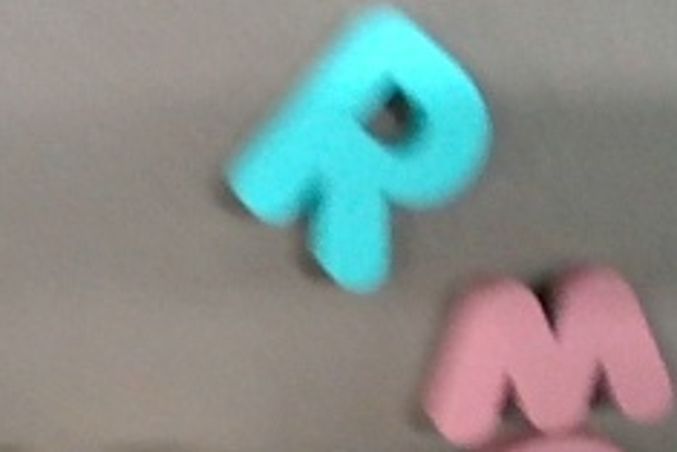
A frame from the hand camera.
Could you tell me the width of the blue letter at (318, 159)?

Probably around 29 mm.

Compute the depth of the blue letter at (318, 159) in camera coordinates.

I'd estimate 157 mm.

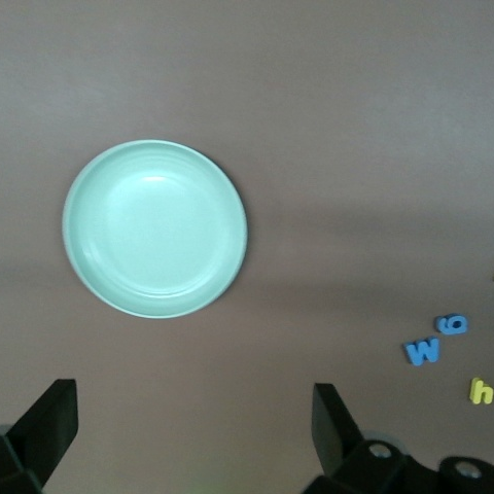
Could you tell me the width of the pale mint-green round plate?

Probably around 201 mm.

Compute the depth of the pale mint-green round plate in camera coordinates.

I'd estimate 461 mm.

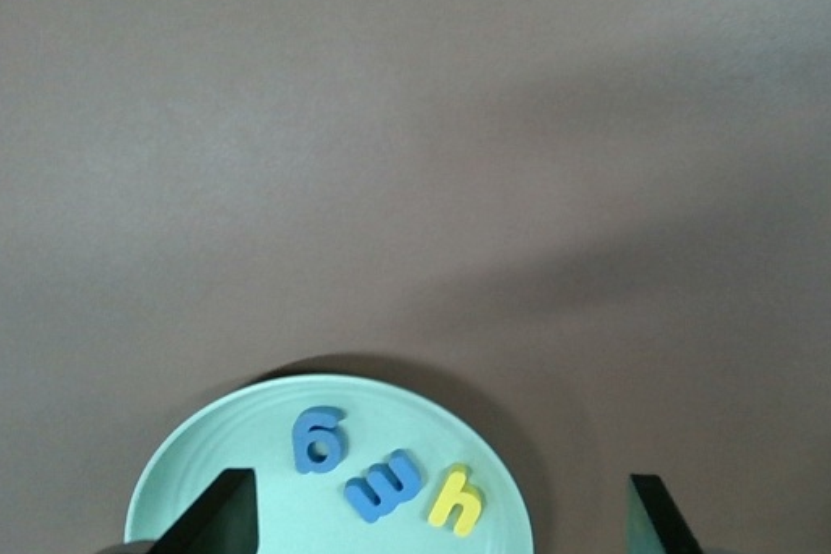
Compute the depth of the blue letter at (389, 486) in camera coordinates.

I'd estimate 317 mm.

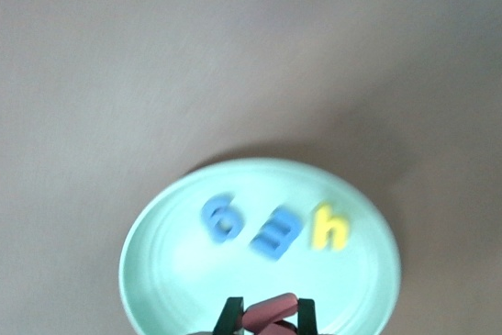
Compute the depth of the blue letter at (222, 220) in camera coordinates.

I'd estimate 255 mm.

